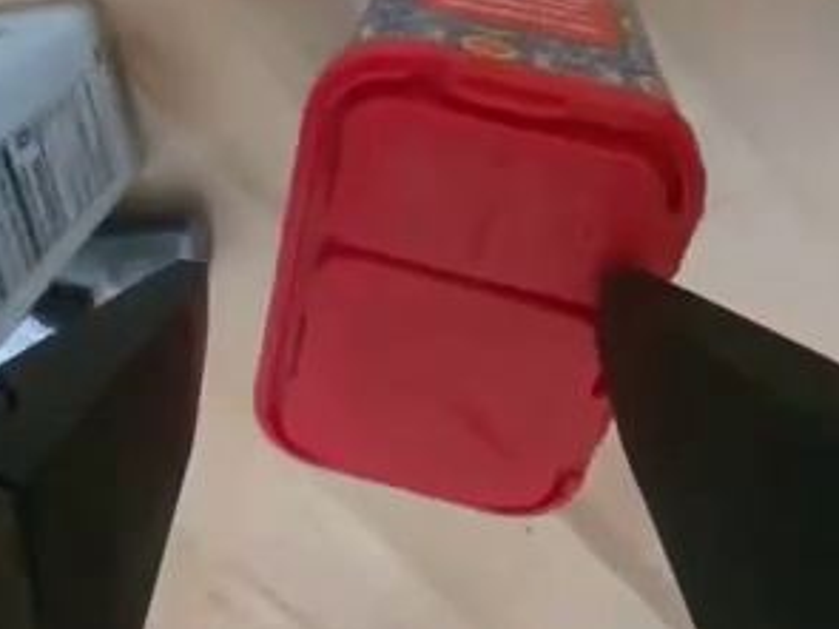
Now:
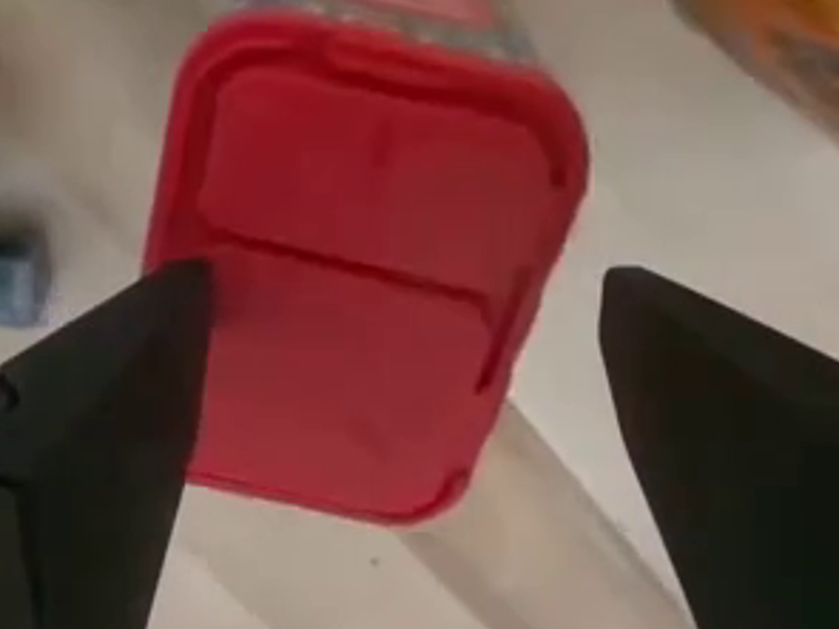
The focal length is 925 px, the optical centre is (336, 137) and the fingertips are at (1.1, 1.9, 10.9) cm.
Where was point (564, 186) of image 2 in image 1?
[681, 208]
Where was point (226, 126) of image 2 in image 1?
[351, 151]
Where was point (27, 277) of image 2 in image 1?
[189, 248]
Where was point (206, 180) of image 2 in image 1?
[333, 200]
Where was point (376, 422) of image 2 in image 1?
[493, 423]
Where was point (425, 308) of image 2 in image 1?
[539, 321]
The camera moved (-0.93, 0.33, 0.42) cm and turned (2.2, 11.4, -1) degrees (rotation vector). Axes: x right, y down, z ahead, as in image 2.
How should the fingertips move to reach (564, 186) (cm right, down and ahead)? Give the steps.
In image 1: (681, 208)
Lens distortion: small
With the camera's turn undone = (681, 208) rotated by (-2.2, -11.4, 1) degrees = (483, 244)
Disparity in x = 483 - 564 = -81 px
Pixels from centre = 483 - 336 = 147 px
Depth = (focal length * move right - pixels from centre * move ahead) / disparity = (925 * (-0.93) - 147 * 0.42) / (-81) = (-860.25 - 61.74) / (-81) = -921.99 / (-81) = 11.4 cm
Right of the camera = (x - centre x) * depth / focal length = (564 - 336) * 11.4 / 925 = 2.8 cm
Down from the camera = (y - centre y) * depth / focal length = (186 - 137) * 11.4 / 925 = 0.6 cm
Offset = (right, down, depth) - fingertips = (2.8, 0.6, 11.4) - (1.1, 1.9, 10.9) = (1.7, -1.3, 0.5) cm
Between the fingers? maybe
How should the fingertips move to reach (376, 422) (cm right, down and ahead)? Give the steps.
In image 1: (493, 423)
Lens distortion: small
With the camera's turn undone = (493, 423) rotated by (-2.2, -11.4, 1) degrees = (303, 460)
Disparity in x = 303 - 376 = -73 px
Pixels from centre = 303 - 336 = -33 px
Depth = (focal length * move right - pixels from centre * move ahead) / disparity = (925 * (-0.93) - (-33) * 0.42) / (-73) = (-860.25 - (-13.86)) / (-73) = -846.39 / (-73) = 11.6 cm
Right of the camera = (x - centre x) * depth / focal length = (376 - 336) * 11.6 / 925 = 0.5 cm
Down from the camera = (y - centre y) * depth / focal length = (422 - 137) * 11.6 / 925 = 3.6 cm
Offset = (right, down, depth) - fingertips = (0.5, 3.6, 11.6) - (1.1, 1.9, 10.9) = (-0.6, 1.7, 0.7) cm
Between the fingers? no
